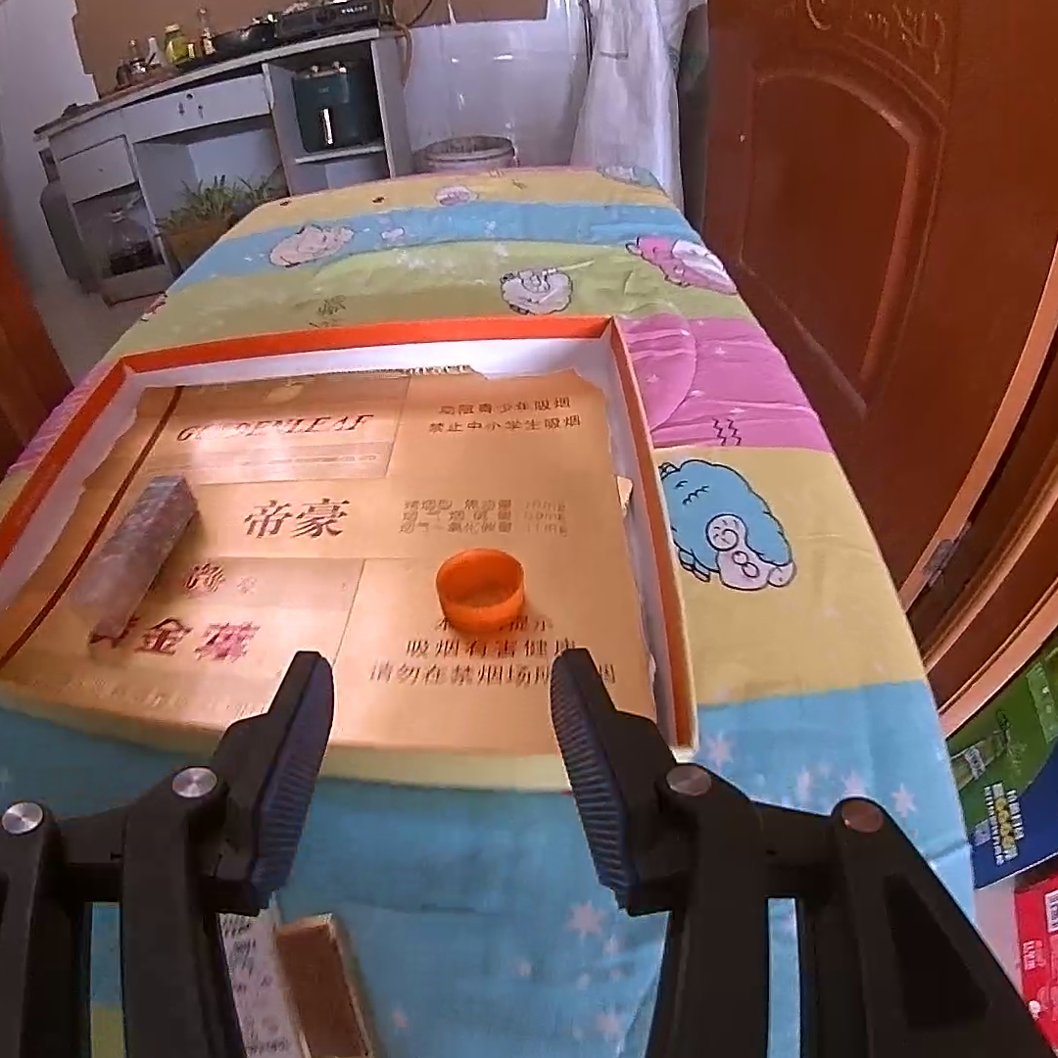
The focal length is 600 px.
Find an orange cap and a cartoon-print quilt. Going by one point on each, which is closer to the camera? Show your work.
Orange cap: at (477, 584), depth: about 20.9 cm
Cartoon-print quilt: at (504, 973), depth: about 13.0 cm
Compare the depths: 13.0 < 20.9
Closer: cartoon-print quilt
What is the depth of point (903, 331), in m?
0.504
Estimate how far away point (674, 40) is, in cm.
107.2
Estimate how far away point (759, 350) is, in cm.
32.3
